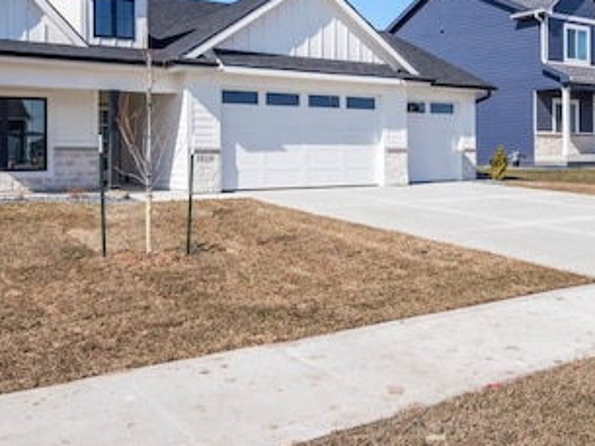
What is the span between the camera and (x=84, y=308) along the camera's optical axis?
277 inches

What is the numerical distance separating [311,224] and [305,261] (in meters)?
2.84

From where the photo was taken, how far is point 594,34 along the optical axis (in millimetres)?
31589

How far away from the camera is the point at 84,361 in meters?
5.58

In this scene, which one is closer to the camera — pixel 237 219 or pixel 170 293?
pixel 170 293

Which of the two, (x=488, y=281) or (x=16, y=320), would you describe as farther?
(x=488, y=281)

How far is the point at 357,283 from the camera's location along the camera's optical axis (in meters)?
8.32

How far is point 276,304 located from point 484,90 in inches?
696

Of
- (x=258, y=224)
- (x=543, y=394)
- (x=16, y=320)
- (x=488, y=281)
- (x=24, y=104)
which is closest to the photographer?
(x=543, y=394)

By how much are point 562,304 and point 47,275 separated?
5.93 meters

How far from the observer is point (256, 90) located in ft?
58.0

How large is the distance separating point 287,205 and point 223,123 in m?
3.71

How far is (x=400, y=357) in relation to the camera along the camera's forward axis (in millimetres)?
5749

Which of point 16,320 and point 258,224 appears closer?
point 16,320

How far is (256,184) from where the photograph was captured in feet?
58.7

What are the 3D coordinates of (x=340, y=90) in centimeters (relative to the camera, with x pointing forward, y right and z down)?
(1884, 119, -371)

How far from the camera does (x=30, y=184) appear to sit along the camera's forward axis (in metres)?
16.6

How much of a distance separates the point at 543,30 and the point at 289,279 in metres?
25.0

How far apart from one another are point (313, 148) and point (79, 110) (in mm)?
6255

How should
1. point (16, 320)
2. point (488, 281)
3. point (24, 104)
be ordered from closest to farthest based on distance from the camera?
point (16, 320) → point (488, 281) → point (24, 104)

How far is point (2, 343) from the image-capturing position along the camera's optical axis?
5.96 m

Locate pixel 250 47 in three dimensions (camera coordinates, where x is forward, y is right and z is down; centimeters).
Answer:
(1775, -124, -466)

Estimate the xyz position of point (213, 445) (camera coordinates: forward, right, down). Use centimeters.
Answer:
(414, -49, 128)
